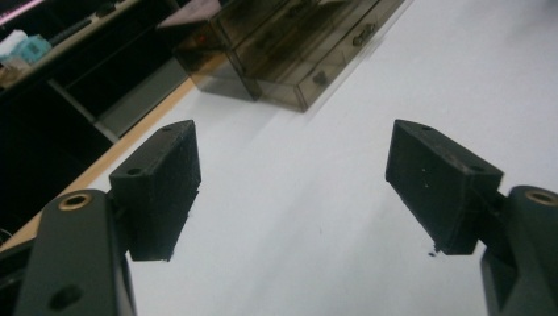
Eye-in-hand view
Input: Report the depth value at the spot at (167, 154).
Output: Roughly 83 mm
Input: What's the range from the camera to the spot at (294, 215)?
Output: Roughly 215 mm
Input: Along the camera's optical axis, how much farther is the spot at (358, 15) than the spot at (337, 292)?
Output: Roughly 218 mm
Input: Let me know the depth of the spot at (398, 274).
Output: Roughly 160 mm
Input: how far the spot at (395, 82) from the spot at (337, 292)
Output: Roughly 196 mm
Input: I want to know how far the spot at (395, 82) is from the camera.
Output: Roughly 267 mm
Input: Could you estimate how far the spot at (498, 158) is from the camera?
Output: Roughly 179 mm
